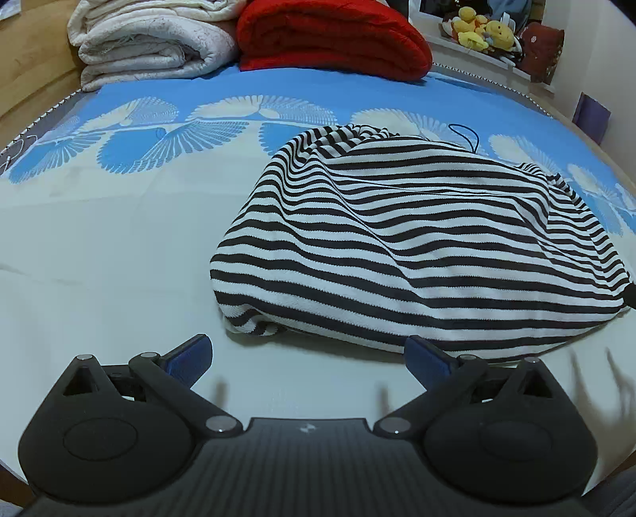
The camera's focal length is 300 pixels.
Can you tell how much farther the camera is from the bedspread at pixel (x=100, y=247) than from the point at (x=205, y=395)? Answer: 78 millimeters
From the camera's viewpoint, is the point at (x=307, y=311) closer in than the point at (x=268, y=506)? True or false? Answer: false
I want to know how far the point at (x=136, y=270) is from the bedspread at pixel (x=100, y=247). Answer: 68 millimeters
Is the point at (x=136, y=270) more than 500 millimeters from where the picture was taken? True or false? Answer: false
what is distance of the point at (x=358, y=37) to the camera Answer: 624 millimeters
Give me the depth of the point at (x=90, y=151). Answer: 394 millimeters
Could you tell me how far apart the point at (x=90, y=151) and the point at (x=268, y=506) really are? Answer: 582 millimeters
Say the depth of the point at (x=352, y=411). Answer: 184 millimeters
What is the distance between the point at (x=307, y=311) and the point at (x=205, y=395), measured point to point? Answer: 94 millimeters
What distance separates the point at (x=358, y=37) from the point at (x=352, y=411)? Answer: 852 millimeters
